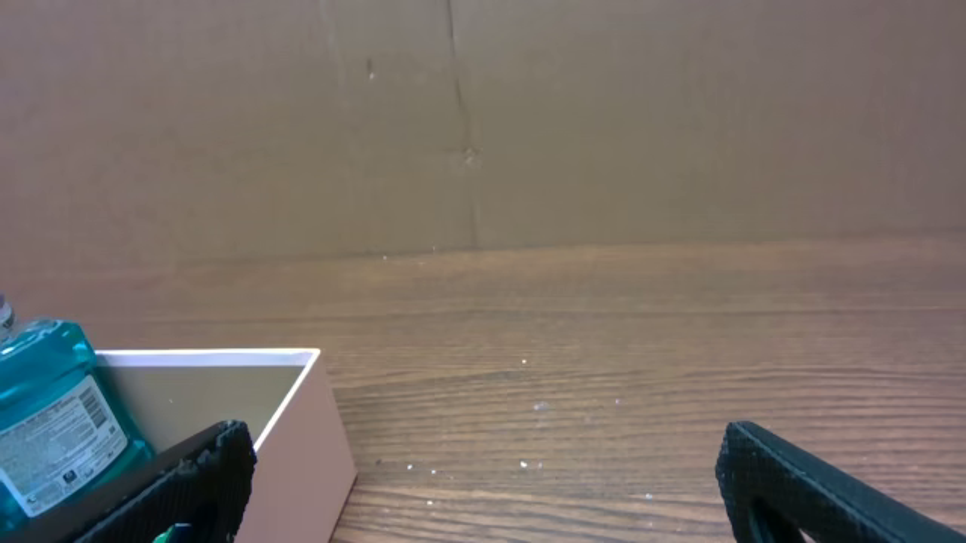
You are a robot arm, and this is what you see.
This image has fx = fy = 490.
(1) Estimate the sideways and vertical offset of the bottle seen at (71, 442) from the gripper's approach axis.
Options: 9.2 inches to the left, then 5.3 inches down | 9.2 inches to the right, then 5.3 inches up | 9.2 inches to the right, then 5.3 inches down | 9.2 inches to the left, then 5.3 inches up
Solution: 9.2 inches to the left, then 5.3 inches down
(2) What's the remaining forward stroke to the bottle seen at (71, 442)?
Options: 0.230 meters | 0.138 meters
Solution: 0.138 meters
